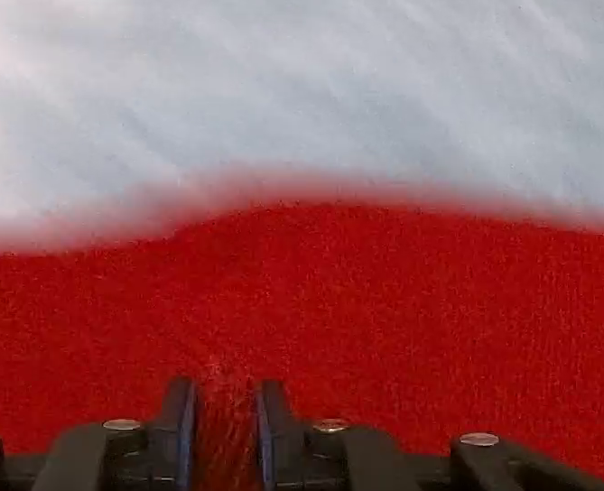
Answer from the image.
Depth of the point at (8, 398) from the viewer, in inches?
About 7.8 inches.
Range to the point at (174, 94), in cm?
Approximately 29.8 centimetres.
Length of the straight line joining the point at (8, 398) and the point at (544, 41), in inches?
About 11.5 inches, straight-line.
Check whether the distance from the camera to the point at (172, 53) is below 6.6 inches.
No
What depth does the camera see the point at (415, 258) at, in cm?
I'd estimate 22.9 centimetres.
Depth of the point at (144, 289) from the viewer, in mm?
Depth: 221 millimetres.
